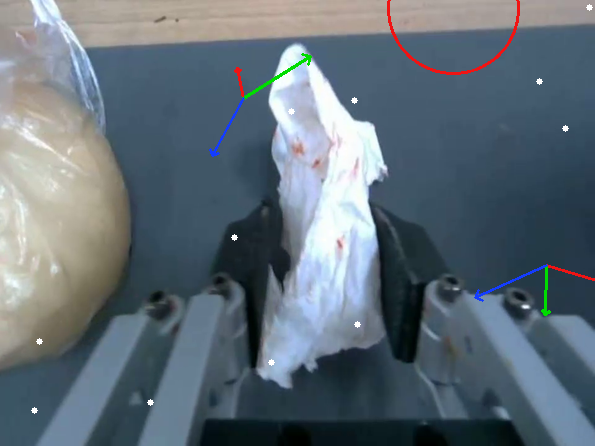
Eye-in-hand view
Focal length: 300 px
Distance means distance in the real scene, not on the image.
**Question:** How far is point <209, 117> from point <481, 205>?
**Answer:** about 14.1 centimeters

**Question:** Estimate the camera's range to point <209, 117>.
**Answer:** about 16.0 centimeters

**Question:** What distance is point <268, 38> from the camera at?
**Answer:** about 18.5 centimeters

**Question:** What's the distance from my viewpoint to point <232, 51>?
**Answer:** about 18.0 centimeters

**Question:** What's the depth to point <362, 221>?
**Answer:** about 10.5 centimeters

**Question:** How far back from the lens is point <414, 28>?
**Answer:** about 19.7 centimeters

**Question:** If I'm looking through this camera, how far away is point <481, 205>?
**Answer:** about 14.5 centimeters

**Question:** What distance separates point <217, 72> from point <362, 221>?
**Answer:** about 11.5 centimeters

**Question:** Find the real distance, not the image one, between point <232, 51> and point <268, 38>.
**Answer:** about 2.4 centimeters

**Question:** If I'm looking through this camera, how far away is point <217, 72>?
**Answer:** about 17.3 centimeters

